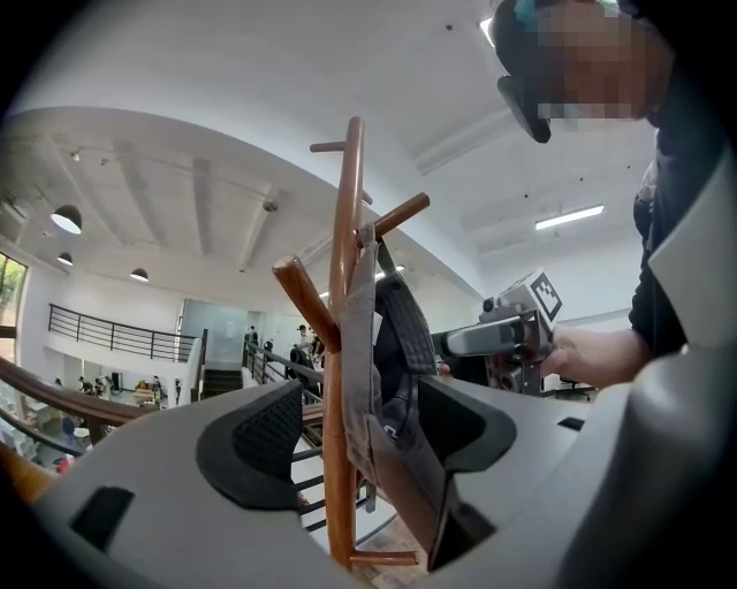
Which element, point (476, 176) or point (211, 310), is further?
point (211, 310)

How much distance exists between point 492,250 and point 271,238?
459.2 centimetres

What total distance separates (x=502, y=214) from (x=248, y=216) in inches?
175.02

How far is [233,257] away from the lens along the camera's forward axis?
3978mm

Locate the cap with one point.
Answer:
(392, 380)

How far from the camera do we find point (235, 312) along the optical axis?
4598 mm

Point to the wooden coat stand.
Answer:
(334, 403)

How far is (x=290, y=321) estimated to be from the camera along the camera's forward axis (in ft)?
17.733

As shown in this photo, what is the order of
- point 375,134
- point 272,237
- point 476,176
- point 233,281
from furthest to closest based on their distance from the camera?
point 233,281 → point 272,237 → point 476,176 → point 375,134

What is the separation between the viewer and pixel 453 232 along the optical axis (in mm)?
2283

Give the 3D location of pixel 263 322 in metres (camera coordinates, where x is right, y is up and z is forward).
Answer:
(-3.267, -0.910, 4.930)

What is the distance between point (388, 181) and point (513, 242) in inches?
117.47

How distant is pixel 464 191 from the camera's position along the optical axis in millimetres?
2034

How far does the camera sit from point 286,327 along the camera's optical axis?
526.8 centimetres

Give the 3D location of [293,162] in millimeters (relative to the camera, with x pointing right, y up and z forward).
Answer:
(-377, 663, 719)

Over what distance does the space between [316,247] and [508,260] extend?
386.1 centimetres

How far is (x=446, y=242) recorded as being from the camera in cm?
195.8

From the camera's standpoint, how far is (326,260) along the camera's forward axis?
4.159m

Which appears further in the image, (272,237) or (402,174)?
(272,237)
